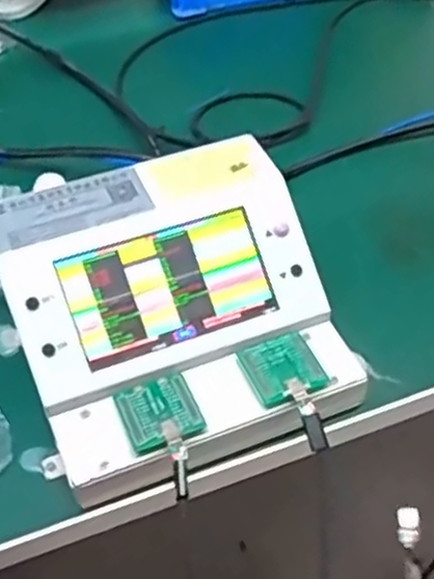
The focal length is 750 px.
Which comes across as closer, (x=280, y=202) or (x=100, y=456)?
(x=100, y=456)

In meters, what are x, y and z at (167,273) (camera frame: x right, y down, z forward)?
(-0.027, -0.009, 0.421)

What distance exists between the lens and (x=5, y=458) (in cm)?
40.3

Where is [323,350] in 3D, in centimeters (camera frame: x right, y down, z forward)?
(6.0, 3.4, 42.0)

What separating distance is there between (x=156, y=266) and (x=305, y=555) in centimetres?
85.4

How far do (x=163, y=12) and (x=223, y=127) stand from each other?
206 mm

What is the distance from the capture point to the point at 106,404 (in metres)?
0.399

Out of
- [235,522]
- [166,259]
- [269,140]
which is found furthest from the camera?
[235,522]

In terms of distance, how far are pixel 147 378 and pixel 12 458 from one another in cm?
8.6

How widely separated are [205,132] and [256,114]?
4.9 cm

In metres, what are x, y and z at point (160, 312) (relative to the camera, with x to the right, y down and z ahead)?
(-0.031, 0.013, 0.417)

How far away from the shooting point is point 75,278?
1.346 feet

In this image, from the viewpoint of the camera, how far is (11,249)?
15.97 inches

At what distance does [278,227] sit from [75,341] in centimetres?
13.2

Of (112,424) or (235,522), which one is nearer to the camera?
(112,424)

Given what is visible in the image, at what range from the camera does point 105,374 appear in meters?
0.402

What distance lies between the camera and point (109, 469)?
0.377 metres

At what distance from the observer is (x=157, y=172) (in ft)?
1.450

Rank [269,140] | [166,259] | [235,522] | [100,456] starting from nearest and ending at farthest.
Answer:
[100,456] < [166,259] < [269,140] < [235,522]

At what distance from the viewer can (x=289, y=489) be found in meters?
1.165

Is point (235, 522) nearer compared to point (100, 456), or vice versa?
point (100, 456)

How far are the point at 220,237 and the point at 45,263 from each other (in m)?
0.098

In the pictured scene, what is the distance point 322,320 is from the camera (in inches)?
16.98
